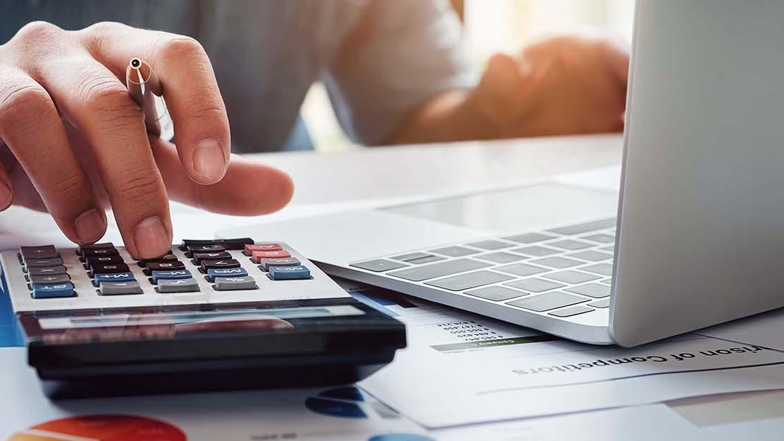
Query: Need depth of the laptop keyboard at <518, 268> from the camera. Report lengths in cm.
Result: 51.7cm.
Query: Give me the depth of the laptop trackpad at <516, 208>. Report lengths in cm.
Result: 64.6cm.
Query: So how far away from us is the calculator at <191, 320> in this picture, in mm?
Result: 416mm.
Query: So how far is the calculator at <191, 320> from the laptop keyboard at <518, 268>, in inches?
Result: 5.9in.
